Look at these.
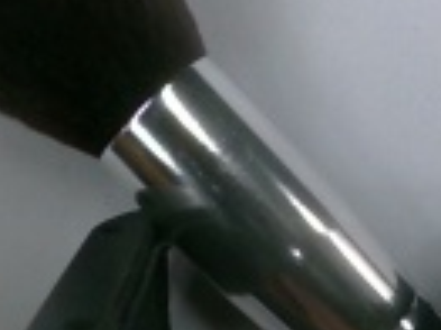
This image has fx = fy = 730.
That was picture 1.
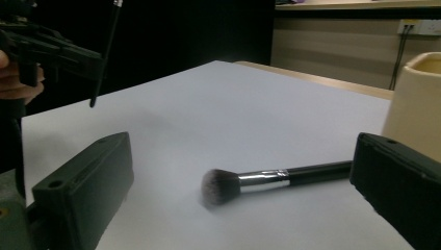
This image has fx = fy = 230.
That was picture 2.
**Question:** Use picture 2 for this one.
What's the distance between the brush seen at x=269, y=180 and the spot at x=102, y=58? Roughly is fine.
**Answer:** It's about 8 in.

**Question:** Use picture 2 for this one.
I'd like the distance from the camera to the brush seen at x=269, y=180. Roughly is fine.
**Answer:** The depth is 9 in.

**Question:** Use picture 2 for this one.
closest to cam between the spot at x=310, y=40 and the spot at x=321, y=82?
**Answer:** The spot at x=321, y=82 is the nearer one.

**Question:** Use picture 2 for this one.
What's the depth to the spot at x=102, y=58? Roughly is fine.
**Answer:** It's roughly 9 in from the lens.

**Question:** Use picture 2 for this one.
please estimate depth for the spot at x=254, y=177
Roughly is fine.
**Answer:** 9 in, roughly.

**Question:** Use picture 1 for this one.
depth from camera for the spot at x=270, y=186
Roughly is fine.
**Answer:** I'd say 3 in.

